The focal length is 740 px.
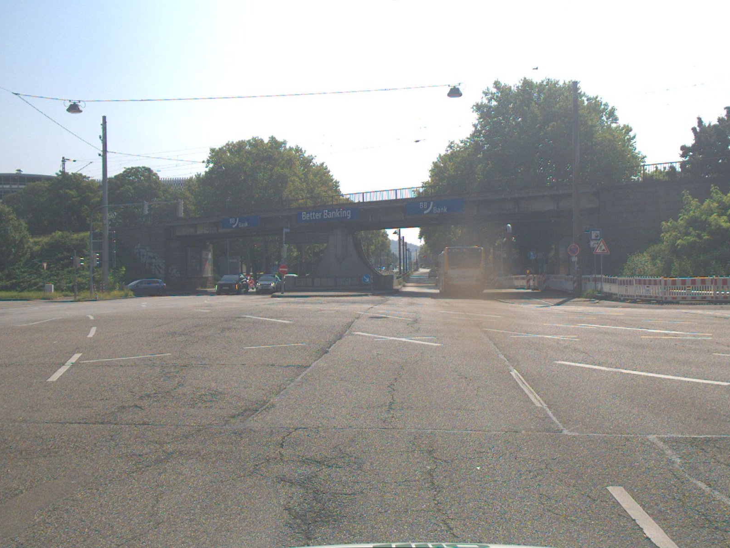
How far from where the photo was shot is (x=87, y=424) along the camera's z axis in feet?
24.8

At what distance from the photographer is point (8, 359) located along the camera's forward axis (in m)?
12.9

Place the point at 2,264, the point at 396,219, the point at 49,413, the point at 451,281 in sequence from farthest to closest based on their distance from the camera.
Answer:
1. the point at 2,264
2. the point at 396,219
3. the point at 451,281
4. the point at 49,413

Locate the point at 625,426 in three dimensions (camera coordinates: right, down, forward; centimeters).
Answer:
(256, 142, 715)

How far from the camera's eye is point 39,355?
43.1ft

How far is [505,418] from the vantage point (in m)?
7.58

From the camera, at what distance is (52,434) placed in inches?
279

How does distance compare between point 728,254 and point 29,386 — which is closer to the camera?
point 29,386

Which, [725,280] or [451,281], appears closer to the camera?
[725,280]

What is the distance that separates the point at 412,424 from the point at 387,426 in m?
0.25

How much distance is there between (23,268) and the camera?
7371cm

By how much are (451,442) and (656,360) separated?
270 inches

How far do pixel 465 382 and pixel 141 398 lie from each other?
418cm

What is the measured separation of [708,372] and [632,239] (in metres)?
35.3

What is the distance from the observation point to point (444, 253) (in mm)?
46576

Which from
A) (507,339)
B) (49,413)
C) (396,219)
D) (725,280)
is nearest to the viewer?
(49,413)

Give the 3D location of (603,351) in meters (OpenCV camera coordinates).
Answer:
(4.36, 1.35, 13.30)

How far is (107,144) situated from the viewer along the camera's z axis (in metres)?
56.0

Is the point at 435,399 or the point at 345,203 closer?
the point at 435,399

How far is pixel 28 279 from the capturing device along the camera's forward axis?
7058 centimetres

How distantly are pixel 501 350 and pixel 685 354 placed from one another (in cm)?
324

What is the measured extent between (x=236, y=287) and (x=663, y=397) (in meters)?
52.4

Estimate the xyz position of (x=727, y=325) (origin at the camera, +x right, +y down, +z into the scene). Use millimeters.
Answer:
(9267, 1257, 18553)
